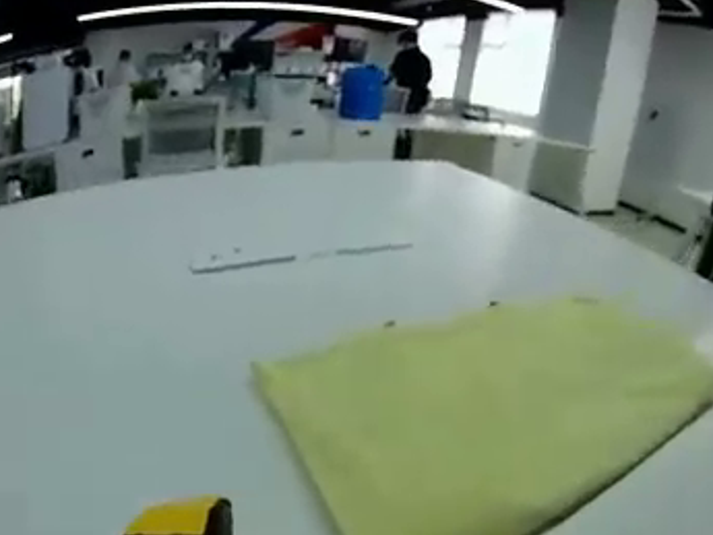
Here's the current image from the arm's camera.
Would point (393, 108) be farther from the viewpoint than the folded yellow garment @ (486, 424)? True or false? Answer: True.
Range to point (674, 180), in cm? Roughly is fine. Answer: 399 cm.
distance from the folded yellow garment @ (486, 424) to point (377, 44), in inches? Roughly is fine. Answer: 301 in.
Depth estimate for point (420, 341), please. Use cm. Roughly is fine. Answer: 36 cm.
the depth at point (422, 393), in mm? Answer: 299 mm.
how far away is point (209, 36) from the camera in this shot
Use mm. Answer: 6060 mm.
